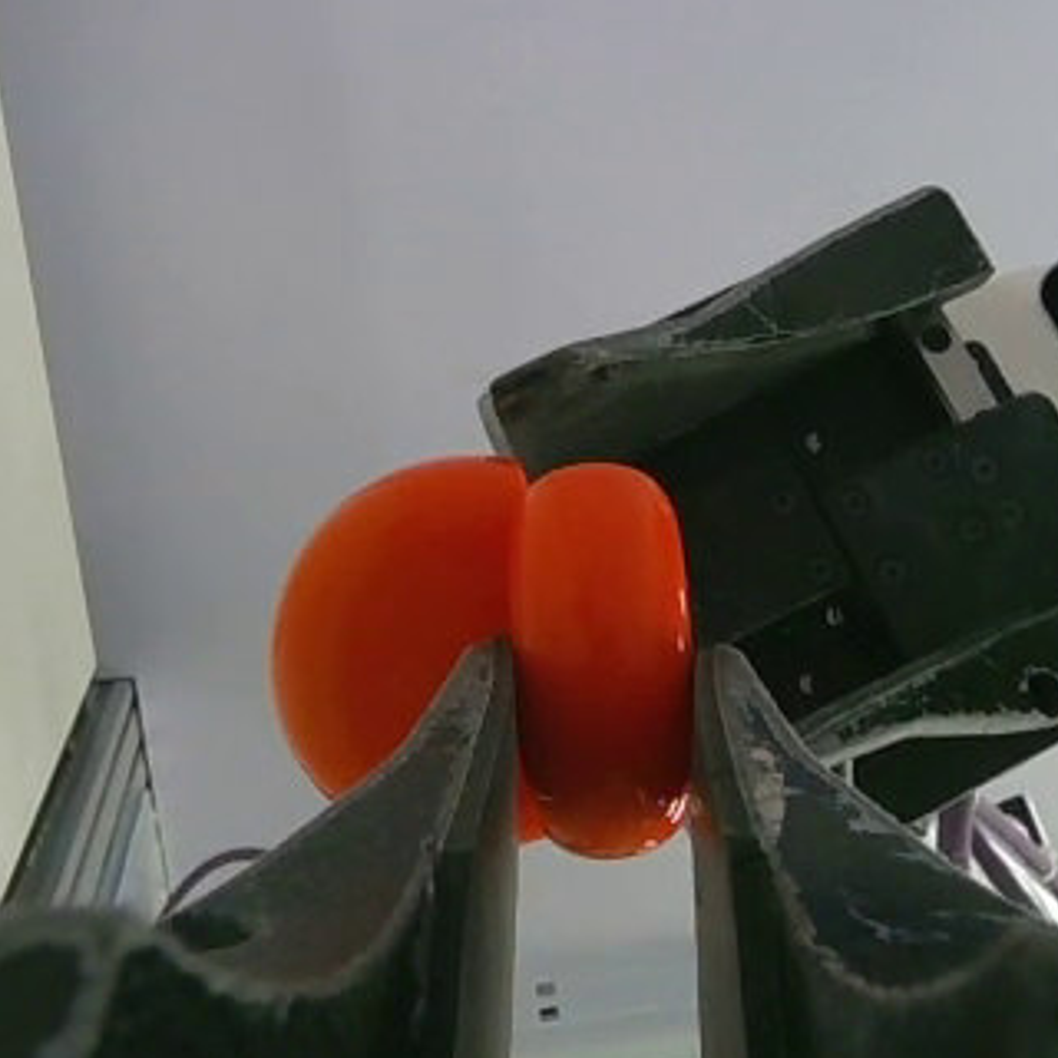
Along whichever side is longest, how long is the red disc located at (600, 626) in cm? Leave out the unit.
4.4
need width of the red disc located at (600, 626)
In cm, please. Leave out the unit.
1.8
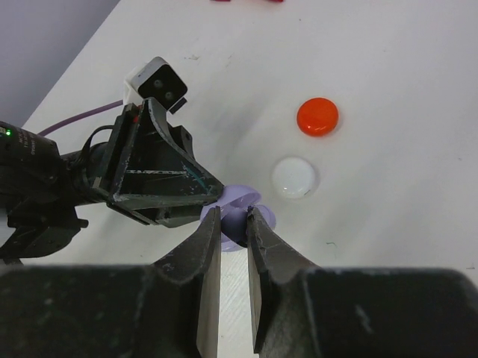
need width of the orange disc
In cm, please. Leave out the unit.
4.7
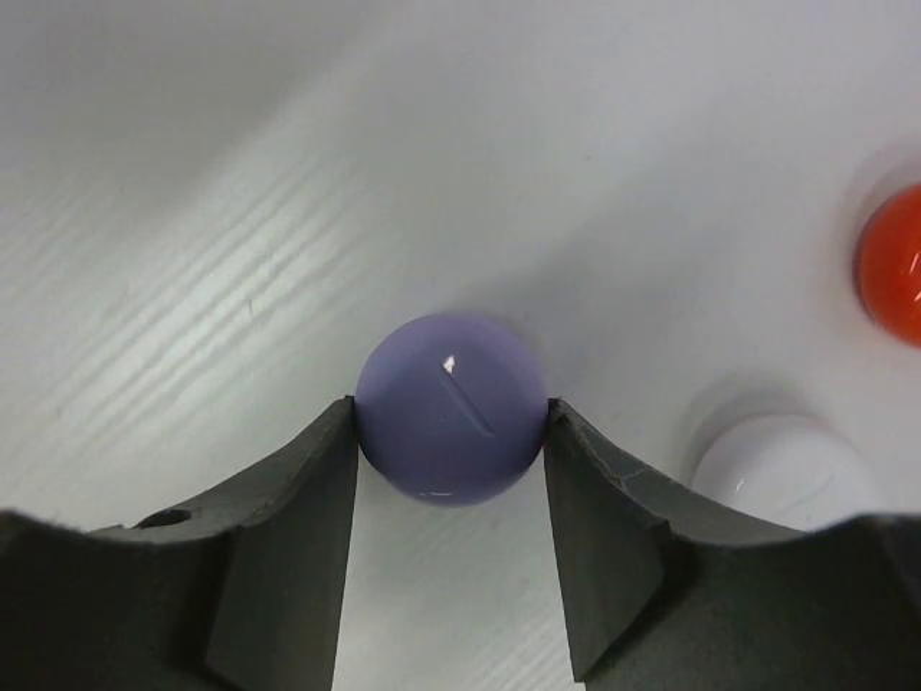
need width of the purple disc located at (452, 395)
In cm, please. Leave out the unit.
4.7
